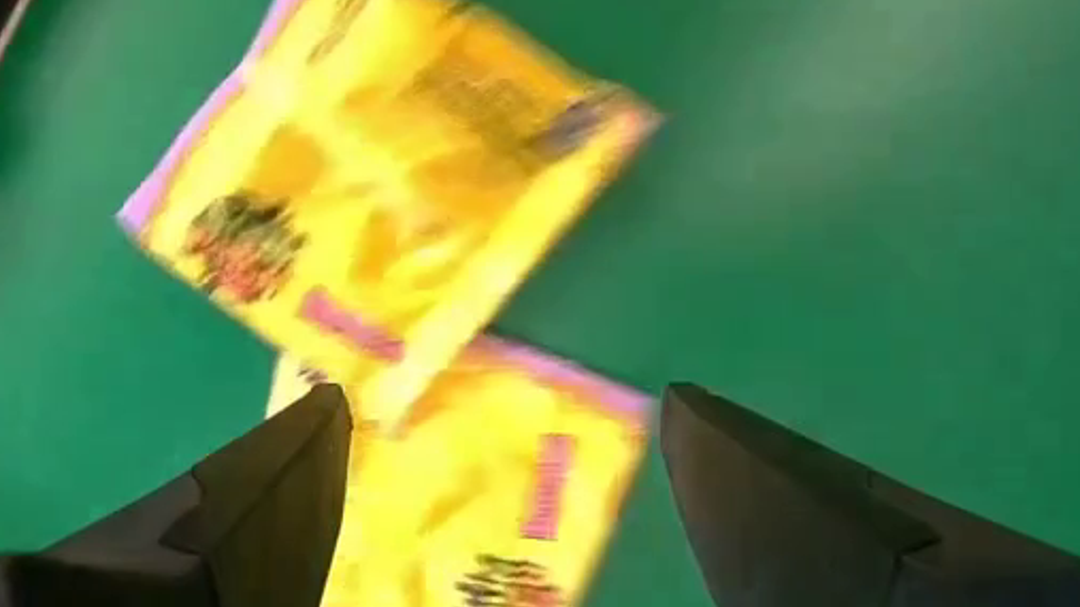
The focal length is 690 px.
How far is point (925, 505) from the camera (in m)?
0.067
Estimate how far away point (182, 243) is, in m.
0.143
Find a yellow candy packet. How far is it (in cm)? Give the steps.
Position in the image: (397, 152)
Opposite edges: (252, 327), (498, 19)
Size in pixels = sqrt((498 - 252)^2 + (327 - 19)^2) = 394 px
Physical size: about 7.9 cm
Depth = focal length * physical size / size in pixels = 690 * 7.9 / 394 = 13.8 cm
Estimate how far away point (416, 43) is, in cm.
12.9
